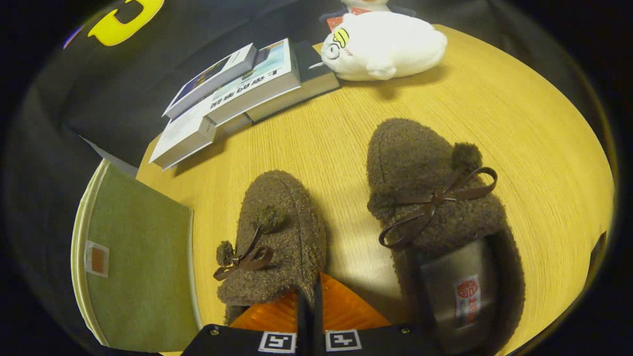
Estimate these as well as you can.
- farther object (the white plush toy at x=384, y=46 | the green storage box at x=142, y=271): The white plush toy
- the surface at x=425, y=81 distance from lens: 0.25m
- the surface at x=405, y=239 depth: 0.10m
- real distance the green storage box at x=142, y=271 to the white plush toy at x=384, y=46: 0.43m
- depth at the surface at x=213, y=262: 0.22m
